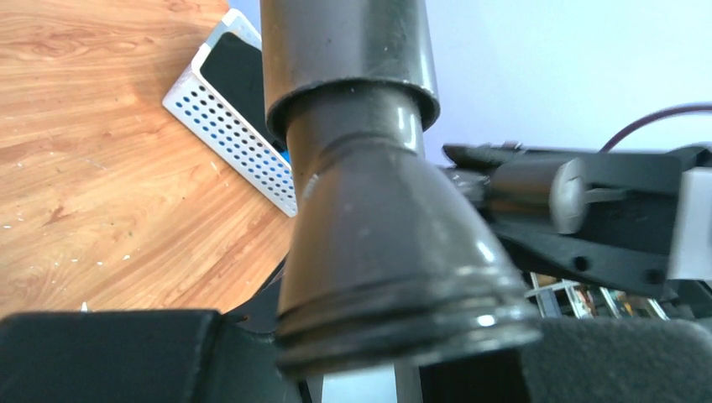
estimated 3D distance, point (x=32, y=180) to point (x=642, y=20) = 88.6 centimetres
camera proximity point (x=208, y=252) vs point (x=32, y=180) = point (x=32, y=180)
point (x=159, y=50) distance from viewpoint = 50.7 centimetres
less depth (point (x=679, y=58) vs point (x=122, y=83)) = point (x=122, y=83)
